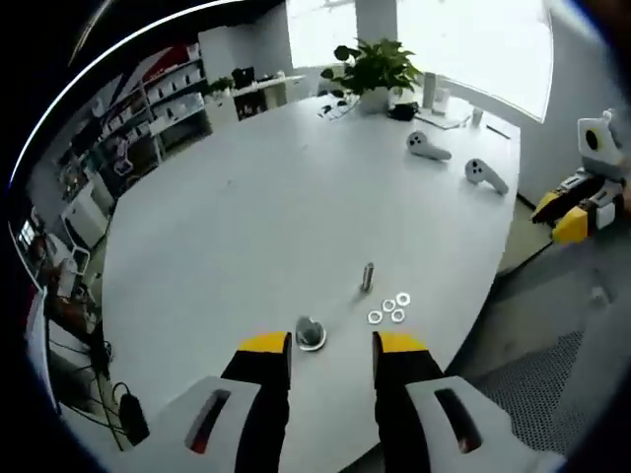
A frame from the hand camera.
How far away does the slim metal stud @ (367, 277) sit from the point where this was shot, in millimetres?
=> 249 millimetres.
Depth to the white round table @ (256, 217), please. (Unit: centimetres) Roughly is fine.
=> 39 centimetres.
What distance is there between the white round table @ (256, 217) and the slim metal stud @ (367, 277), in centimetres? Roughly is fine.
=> 25 centimetres.
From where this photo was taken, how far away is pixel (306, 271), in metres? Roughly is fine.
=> 0.31 metres.
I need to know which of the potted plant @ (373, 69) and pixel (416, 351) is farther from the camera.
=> The potted plant @ (373, 69).
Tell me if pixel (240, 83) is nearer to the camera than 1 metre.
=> No.
